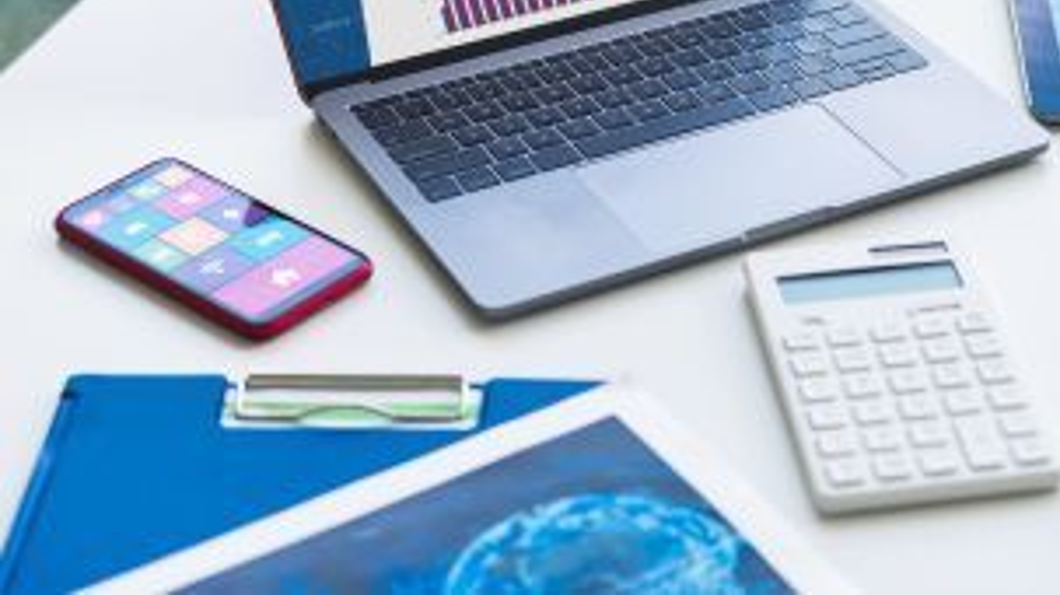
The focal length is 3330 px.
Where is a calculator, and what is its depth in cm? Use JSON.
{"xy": [897, 376], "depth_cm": 131.3}
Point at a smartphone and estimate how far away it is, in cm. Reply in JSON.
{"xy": [215, 246], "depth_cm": 136.7}
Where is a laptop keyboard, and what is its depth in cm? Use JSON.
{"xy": [631, 89], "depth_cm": 148.5}
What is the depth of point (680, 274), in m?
1.38
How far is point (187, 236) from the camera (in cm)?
137.1
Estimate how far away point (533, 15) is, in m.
1.51
